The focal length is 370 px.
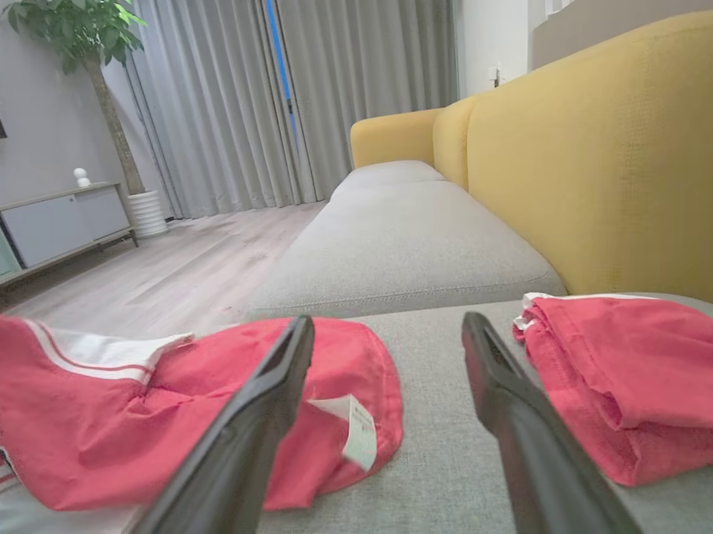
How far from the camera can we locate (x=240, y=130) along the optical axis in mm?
3551

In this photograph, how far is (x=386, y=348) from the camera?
13.46 inches

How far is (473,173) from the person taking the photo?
1.358 metres

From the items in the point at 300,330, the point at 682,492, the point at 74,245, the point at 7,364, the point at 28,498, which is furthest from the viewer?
the point at 74,245

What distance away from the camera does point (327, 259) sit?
0.692 meters

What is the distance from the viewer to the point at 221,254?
2.308 metres

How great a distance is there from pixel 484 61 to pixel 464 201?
166.4 centimetres

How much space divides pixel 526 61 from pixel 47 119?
3013mm

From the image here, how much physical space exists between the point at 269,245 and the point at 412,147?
46.64 inches

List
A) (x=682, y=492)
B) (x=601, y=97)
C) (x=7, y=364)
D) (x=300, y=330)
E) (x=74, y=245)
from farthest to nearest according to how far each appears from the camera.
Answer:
(x=74, y=245) > (x=601, y=97) > (x=7, y=364) > (x=682, y=492) > (x=300, y=330)

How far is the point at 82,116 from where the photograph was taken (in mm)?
2923

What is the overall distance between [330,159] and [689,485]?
360.1 cm

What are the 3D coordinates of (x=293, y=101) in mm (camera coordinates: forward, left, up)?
(3433, 554, 1473)

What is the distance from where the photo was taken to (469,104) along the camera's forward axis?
1.524 m

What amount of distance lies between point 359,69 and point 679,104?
10.719 ft

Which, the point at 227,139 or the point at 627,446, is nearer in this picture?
the point at 627,446

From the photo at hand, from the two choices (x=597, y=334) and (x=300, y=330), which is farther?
(x=597, y=334)

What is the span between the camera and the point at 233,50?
10.961 ft

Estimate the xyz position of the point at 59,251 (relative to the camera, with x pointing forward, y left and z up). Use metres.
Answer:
(2.214, 1.720, 0.090)

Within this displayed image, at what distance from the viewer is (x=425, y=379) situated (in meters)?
0.285

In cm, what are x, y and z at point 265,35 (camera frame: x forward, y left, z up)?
(328.0, 76.4, 195.5)

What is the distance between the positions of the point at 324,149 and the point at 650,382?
11.710 ft

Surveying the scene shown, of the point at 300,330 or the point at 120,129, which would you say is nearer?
the point at 300,330
